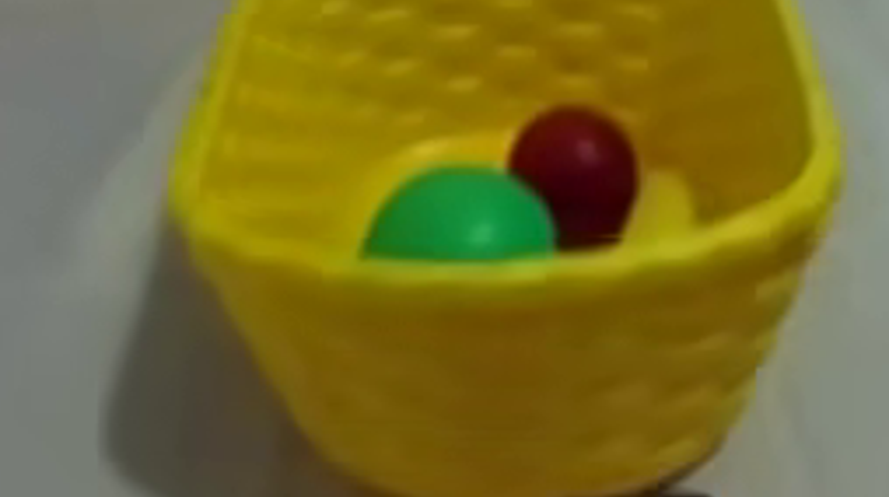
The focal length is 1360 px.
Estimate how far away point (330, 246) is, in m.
0.495
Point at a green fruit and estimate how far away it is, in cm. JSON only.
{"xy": [460, 218], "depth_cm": 42.4}
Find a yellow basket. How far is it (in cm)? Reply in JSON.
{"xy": [516, 386], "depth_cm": 35.0}
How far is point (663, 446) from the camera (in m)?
0.383
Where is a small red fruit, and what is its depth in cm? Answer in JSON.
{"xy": [572, 152], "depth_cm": 47.0}
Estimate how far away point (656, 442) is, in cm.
38.2
